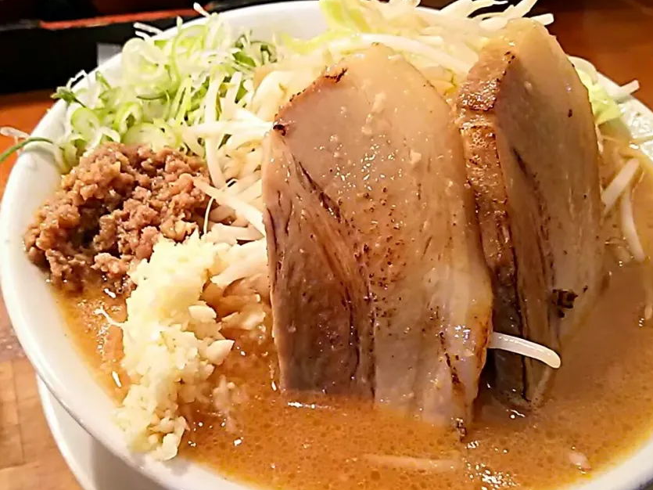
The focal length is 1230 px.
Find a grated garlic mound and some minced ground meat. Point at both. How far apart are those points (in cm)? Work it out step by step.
Grated garlic mound: pixel (177, 336), depth ~ 31.9 cm
Minced ground meat: pixel (115, 212), depth ~ 36.3 cm
Offset across the image ~ 4.2 cm
Depth offset = 36.3 - 31.9 = 4.4 cm
Distance = sqrt(offset across the image**2 + depth offset**2) = sqrt(4.2**2 + 4.4**2) = 6.1 cm
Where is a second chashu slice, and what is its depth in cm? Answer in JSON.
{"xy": [532, 191], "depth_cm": 33.4}
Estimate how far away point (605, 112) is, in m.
0.419
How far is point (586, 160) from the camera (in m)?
0.363
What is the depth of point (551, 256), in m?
0.341
